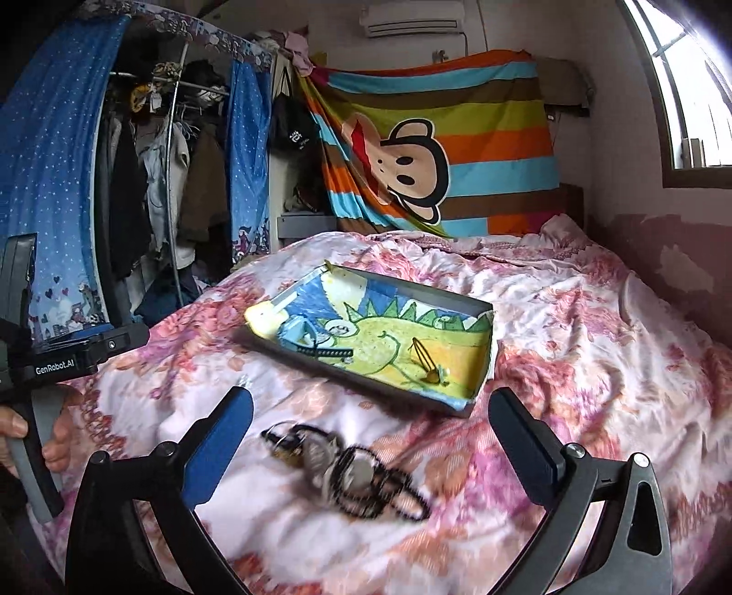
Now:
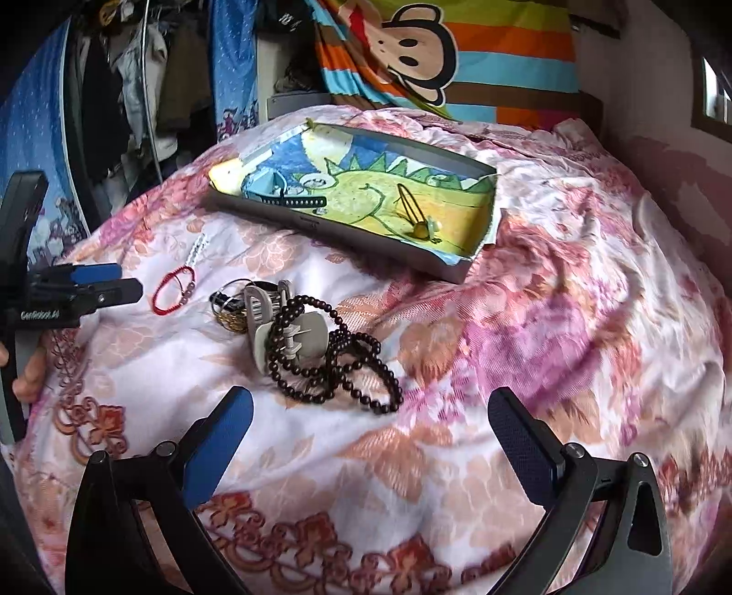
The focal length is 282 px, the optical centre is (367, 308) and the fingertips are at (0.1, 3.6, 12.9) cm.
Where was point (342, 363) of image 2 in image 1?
[386, 491]
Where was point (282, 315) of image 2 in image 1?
[340, 461]
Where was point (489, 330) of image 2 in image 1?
[490, 455]
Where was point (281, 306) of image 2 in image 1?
[334, 451]
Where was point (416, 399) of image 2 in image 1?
[440, 510]
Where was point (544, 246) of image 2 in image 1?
[534, 375]
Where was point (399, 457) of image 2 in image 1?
[430, 550]
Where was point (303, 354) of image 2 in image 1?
[355, 485]
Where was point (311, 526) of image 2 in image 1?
out of view
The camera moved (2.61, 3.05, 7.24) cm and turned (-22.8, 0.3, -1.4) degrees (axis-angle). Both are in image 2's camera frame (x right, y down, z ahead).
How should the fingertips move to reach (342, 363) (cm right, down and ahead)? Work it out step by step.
Same point in image 1: (386, 491)
Lens distortion: large, but it mostly cancels out here
Corrected for the turn = (386, 491) rotated by (22.8, -0.3, 1.4) degrees = (379, 359)
Disparity in x = 379 − 342 = 37 px
Pixels from centre = 379 − 367 = 12 px
Depth = (focal length × move right − pixels from centre × move ahead) / disparity = (282 × 2.61 − 12 × 7.24) / 37 = (736.02 − 86.88) / 37 = 649.14 / 37 = 17.5 cm
Right of the camera = (x − centre x) × depth / focal length = (342 − 367) × 17.5 / 282 = -1.6 cm
Down from the camera = (y − centre y) × depth / focal length = (363 − 308) × 17.5 / 282 = 3.4 cm
Offset = (right, down, depth) − fingertips = (-1.6, 3.4, 17.5) − (0.1, 3.6, 12.9) = (-1.7, -0.2, 4.6) cm
Between the fingers? no
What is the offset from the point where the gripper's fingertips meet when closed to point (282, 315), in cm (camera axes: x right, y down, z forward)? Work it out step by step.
Same point in image 1: (340, 461)
Lens distortion: large, but it mostly cancels out here
Corrected for the turn = (340, 461) rotated by (22.8, -0.3, 1.4) degrees = (340, 335)
Disparity in x = 340 − 282 = 58 px
Pixels from centre = 340 − 367 = -27 px
Depth = (focal length × move right − pixels from centre × move ahead) / disparity = (282 × 2.61 − (-27) × 7.24) / 58 = (736.02 − (-195.48)) / 58 = 931.5 / 58 = 16.1 cm
Right of the camera ≈ -5.1 cm
Down from the camera ≈ 0.4 cm
Offset = (right, down, depth) − fingertips = (-5.1, 0.4, 16.1) − (0.1, 3.6, 12.9) = (-5.2, -3.2, 3.2) cm
Between the fingers? no
